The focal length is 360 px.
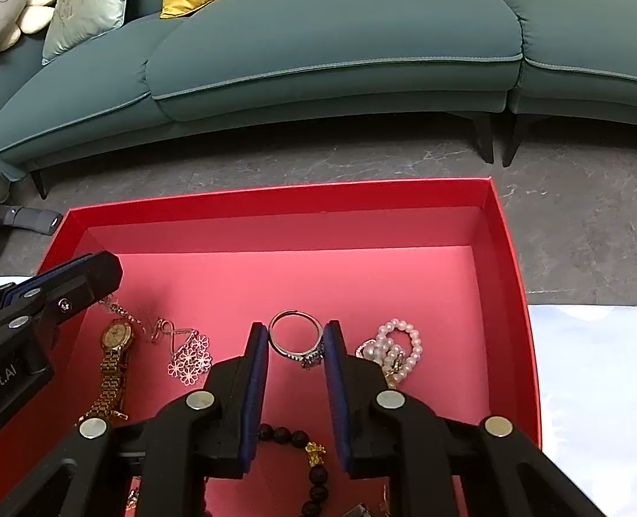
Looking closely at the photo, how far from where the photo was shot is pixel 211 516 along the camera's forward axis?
12.2cm

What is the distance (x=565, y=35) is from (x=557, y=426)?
0.621 metres

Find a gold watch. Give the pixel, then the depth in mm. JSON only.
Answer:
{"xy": [112, 362], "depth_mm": 165}

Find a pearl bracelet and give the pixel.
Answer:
[396,347]

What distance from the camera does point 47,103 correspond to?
635 millimetres

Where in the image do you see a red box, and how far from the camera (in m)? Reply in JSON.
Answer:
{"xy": [509, 263], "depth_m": 0.123}

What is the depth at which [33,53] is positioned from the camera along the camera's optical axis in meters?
0.800

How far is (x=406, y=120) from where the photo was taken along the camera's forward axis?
0.871m

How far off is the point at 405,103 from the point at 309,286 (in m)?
0.526

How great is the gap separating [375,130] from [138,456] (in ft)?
2.966

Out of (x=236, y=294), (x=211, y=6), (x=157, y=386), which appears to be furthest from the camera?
(x=211, y=6)

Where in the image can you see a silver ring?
(294, 327)

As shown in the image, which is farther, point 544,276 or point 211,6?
point 211,6

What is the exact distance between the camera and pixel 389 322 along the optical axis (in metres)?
0.155

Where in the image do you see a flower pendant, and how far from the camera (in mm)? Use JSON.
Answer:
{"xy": [190, 356], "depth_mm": 172}

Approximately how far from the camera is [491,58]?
46.8 cm

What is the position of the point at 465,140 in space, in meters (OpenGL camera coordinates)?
(0.366, 0.285, -0.794)

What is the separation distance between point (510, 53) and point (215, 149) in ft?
2.571

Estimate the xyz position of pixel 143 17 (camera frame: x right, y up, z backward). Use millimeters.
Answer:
(-525, 733, -808)

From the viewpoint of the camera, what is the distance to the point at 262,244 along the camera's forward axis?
195 mm

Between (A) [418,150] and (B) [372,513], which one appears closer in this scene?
(B) [372,513]

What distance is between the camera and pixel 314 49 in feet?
1.655

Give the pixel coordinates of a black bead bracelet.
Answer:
(288, 495)
